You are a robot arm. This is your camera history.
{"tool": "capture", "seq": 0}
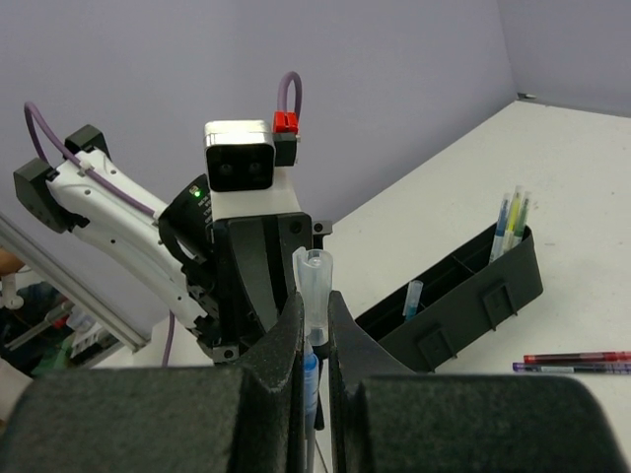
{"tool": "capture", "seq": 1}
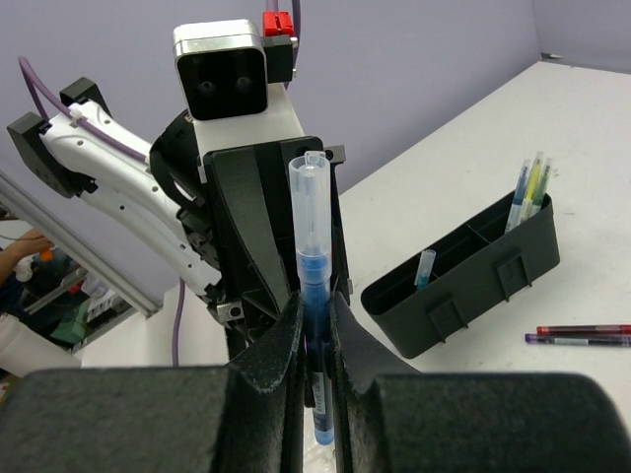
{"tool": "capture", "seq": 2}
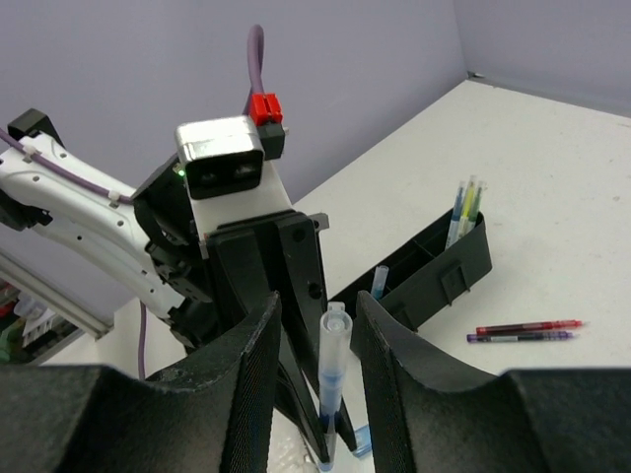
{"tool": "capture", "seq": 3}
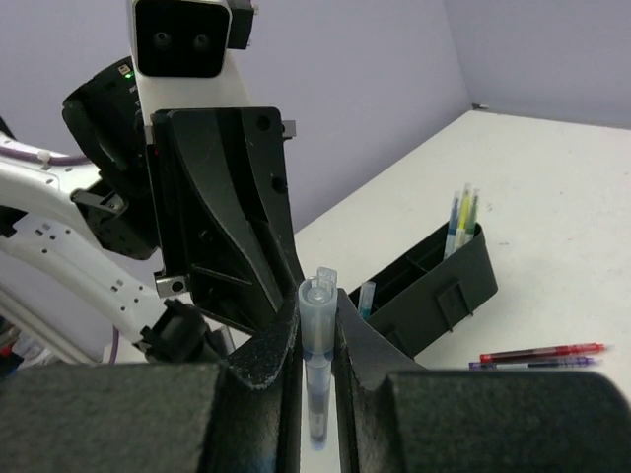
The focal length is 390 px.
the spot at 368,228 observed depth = 72 centimetres
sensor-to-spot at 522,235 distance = 53 centimetres
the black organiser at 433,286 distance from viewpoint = 43 centimetres
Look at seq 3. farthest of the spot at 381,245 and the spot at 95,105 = the spot at 381,245
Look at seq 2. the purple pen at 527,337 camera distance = 46 centimetres
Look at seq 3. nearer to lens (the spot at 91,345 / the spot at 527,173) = the spot at 527,173
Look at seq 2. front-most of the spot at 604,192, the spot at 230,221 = the spot at 230,221
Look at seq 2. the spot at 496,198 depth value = 63 centimetres
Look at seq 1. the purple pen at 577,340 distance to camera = 40 centimetres
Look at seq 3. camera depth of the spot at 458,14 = 80 centimetres
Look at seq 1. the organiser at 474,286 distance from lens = 44 centimetres
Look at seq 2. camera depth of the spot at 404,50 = 85 centimetres
